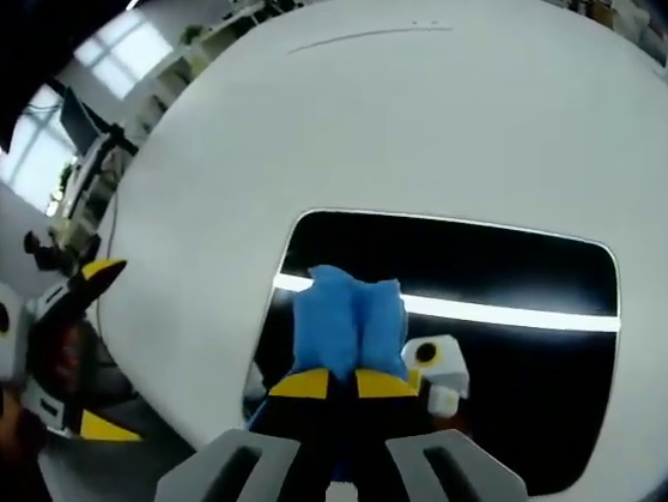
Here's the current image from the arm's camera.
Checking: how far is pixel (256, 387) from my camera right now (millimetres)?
Its depth is about 144 mm.
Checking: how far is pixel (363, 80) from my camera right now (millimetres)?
Its depth is about 243 mm.
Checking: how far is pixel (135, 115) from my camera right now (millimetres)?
Its depth is about 3151 mm.
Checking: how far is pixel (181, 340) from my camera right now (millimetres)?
Its depth is about 189 mm.
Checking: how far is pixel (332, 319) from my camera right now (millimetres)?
Its depth is about 114 mm.
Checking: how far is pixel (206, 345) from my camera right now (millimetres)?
Its depth is about 178 mm.
